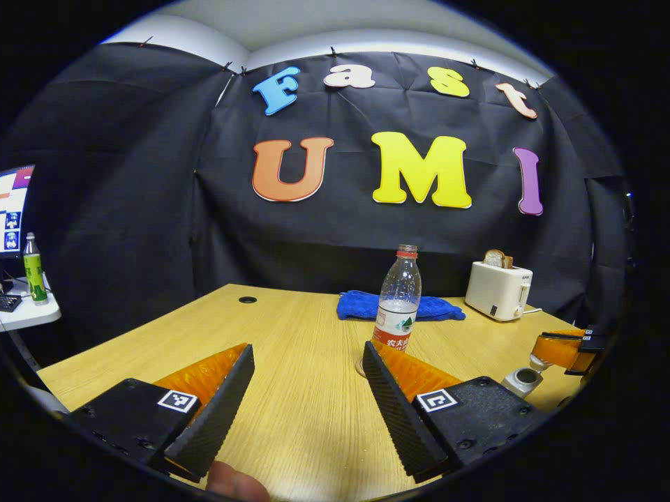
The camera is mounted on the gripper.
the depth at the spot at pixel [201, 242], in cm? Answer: about 72.8 cm
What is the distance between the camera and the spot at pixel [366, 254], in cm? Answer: about 69.1 cm
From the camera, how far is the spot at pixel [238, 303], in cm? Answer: about 52.2 cm
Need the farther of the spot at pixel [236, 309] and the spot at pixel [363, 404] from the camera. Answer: the spot at pixel [236, 309]
